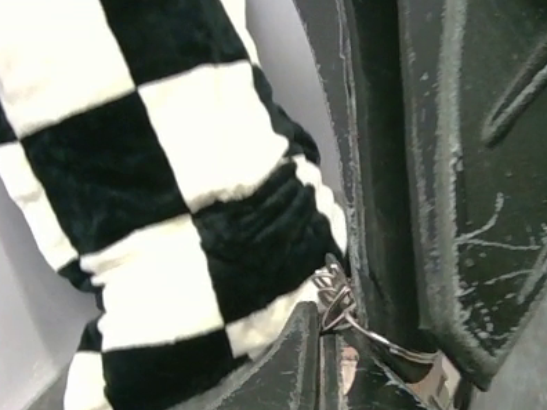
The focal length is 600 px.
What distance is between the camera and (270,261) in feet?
1.998

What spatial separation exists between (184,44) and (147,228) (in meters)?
0.196

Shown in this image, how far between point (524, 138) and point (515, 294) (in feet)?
0.087

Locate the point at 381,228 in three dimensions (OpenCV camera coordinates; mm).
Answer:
(19, 4, 101)

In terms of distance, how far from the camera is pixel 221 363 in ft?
2.024

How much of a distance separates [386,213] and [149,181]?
1.782 ft

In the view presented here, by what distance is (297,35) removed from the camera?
2.873ft

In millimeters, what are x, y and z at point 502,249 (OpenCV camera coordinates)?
(35, 7, 88)

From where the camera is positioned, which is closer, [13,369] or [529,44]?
[529,44]

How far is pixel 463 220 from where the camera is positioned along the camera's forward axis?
86 millimetres

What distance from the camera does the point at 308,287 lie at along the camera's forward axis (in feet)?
2.088

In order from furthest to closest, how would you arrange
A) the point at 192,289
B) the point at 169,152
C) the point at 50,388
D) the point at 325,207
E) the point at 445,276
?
the point at 50,388 → the point at 325,207 → the point at 169,152 → the point at 192,289 → the point at 445,276

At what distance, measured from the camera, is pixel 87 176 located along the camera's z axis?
631mm

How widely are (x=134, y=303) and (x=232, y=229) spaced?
0.396 feet

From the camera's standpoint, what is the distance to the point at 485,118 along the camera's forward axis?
0.306ft

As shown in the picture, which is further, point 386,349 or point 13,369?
point 13,369

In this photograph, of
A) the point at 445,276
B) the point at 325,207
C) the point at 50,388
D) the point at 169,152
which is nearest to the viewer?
the point at 445,276

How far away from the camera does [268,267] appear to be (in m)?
0.607

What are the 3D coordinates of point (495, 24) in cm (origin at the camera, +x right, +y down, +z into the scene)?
(3.7, -3.0, 9.9)

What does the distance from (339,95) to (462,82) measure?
0.093 ft

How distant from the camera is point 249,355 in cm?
63.8
